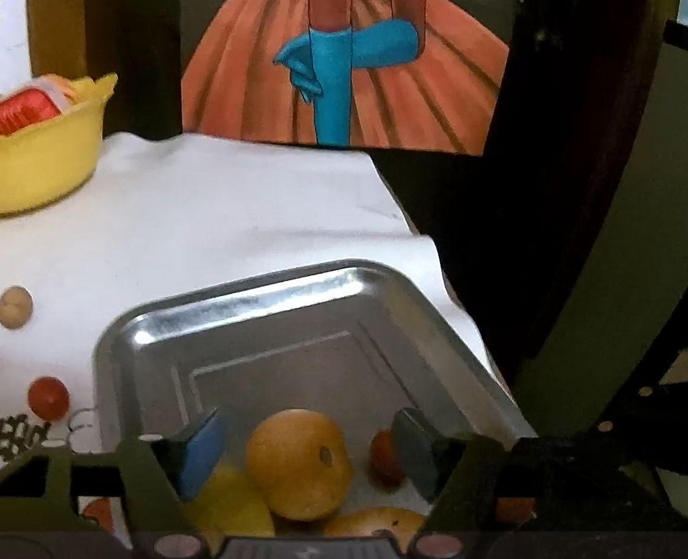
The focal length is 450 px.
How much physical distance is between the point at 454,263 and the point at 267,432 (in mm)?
948

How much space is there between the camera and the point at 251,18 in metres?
0.65

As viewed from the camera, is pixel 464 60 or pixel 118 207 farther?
pixel 464 60

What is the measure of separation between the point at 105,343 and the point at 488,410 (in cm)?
22.6

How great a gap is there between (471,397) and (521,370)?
2.774 feet

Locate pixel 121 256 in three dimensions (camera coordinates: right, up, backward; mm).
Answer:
(-177, 20, -324)

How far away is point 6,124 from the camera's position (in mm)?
316

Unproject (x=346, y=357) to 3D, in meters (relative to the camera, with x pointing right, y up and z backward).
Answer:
(0.002, -0.047, -0.265)

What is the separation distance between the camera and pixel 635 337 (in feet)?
2.18

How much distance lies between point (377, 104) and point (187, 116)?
347 mm

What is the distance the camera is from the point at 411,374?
258mm

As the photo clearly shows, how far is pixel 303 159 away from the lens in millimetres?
519

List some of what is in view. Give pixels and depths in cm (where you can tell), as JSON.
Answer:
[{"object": "metal tray", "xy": [245, 331], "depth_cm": 27.3}, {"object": "striped tan fruit", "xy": [377, 523], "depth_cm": 14.7}, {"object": "white tabletop", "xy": [185, 229], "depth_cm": 36.6}, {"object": "small red fruit", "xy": [386, 454]}, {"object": "large orange fruit", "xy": [299, 463], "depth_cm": 15.7}]

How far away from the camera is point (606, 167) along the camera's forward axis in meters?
0.70

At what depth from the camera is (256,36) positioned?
26.28 inches

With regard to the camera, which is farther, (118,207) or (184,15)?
(184,15)

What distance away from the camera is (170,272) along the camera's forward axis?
0.32 metres

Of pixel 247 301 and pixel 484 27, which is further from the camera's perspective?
pixel 484 27
